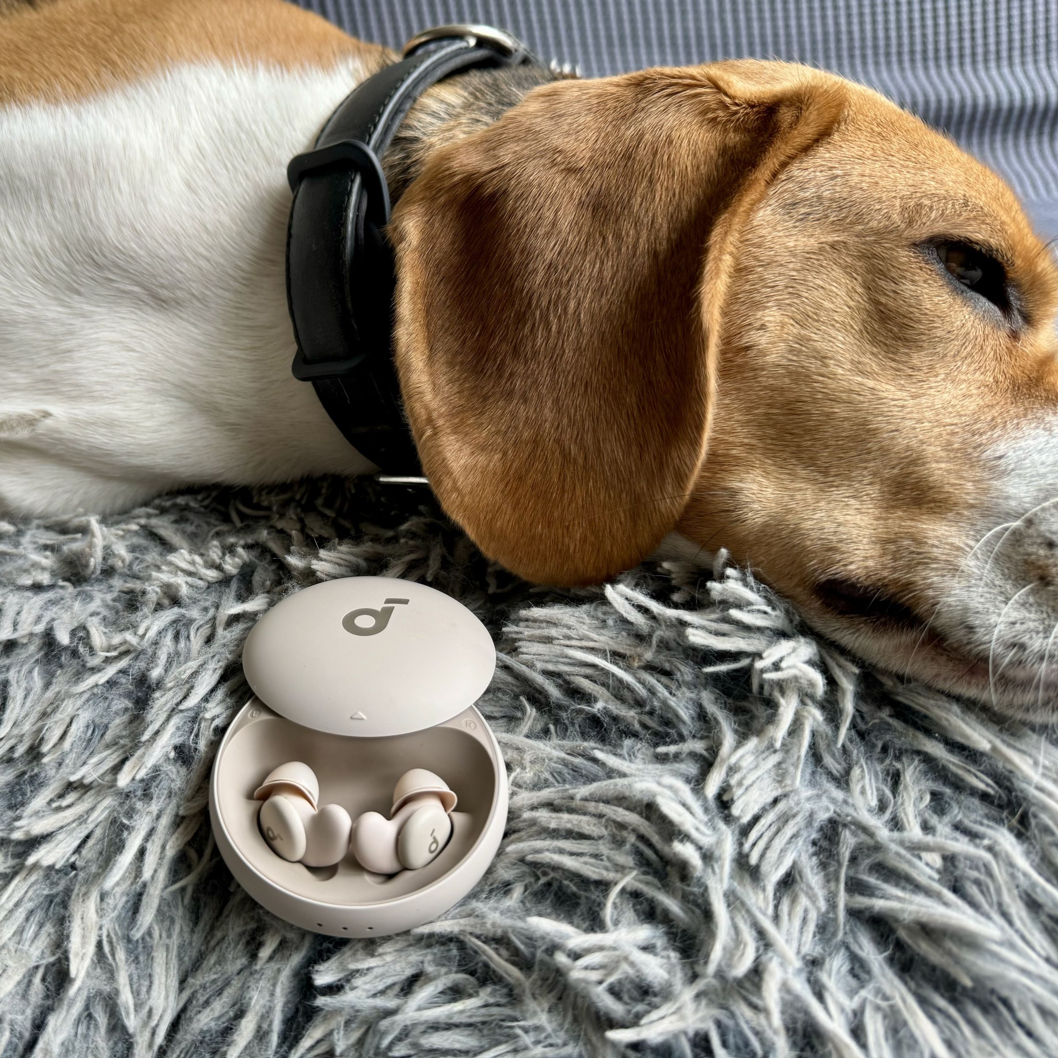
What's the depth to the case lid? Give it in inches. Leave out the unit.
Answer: 11.1
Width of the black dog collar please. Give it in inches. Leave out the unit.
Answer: 1.1
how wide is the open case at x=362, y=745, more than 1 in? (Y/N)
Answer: Y
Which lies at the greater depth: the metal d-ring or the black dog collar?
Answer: metal d-ring
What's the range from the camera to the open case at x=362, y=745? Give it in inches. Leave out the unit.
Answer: 11.0
